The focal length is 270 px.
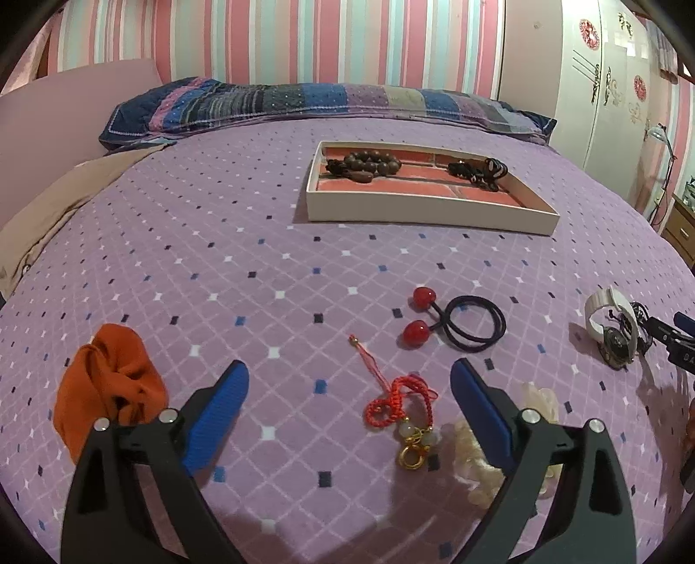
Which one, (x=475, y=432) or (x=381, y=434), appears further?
(x=381, y=434)

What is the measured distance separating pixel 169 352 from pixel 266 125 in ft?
2.95

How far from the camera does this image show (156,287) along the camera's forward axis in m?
0.19

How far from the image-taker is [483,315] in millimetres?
184

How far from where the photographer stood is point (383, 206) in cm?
27.0

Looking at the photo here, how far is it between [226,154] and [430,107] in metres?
0.87

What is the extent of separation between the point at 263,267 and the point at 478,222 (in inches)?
9.47

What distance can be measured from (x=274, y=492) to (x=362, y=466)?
0.150ft

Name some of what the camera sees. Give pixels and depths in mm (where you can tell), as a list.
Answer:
- white tray [425, 214]: 276 mm
- red cord charm [401, 410]
- cream flower clip [468, 450]: 106 mm
- dark bracelet [476, 173]
- brown bead bracelet [367, 165]
- orange cloth [107, 386]

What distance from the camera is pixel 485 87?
4.269 ft

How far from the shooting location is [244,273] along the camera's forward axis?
0.21 m

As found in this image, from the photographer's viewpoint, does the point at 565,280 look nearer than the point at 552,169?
Yes

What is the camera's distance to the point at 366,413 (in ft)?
0.41

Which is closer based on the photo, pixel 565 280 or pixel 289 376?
pixel 289 376

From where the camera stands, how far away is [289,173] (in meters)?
0.40

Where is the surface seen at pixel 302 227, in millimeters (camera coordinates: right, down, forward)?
(-47, -60, 272)

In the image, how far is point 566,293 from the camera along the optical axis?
20.6 cm

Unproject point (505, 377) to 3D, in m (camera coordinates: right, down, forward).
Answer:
(0.103, 0.060, 0.145)
